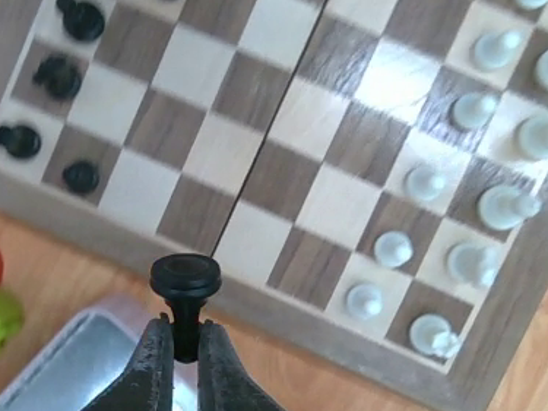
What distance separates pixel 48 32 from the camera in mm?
292

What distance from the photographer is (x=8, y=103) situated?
29.0cm

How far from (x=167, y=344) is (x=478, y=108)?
0.207m

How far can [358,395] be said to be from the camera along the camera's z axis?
31.8 cm

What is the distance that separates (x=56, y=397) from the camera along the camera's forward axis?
0.309 meters

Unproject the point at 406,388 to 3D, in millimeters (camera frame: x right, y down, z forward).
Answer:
(60, 84, 293)

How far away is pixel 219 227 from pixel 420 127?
0.100m

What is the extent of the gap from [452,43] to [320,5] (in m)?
0.060

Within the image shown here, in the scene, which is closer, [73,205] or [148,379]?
[148,379]

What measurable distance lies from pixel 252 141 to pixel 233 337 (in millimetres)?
99

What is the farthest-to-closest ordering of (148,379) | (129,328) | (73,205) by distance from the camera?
(73,205)
(129,328)
(148,379)

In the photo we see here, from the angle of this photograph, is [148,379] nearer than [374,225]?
Yes

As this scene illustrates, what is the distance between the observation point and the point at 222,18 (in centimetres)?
29.4

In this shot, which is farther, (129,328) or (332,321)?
(332,321)

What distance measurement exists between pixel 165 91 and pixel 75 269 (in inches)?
4.02

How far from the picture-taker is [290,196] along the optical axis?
0.962ft

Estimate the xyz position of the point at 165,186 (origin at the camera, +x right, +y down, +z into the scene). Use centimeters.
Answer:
(-5.1, -0.9, 29.1)

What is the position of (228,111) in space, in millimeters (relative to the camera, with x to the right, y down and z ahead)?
(-22, -42, 293)

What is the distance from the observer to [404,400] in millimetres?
319

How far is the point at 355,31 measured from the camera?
0.296 meters

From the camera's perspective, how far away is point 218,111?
0.962 feet

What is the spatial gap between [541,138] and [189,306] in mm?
208

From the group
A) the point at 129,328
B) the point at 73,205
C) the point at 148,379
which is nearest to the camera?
the point at 148,379
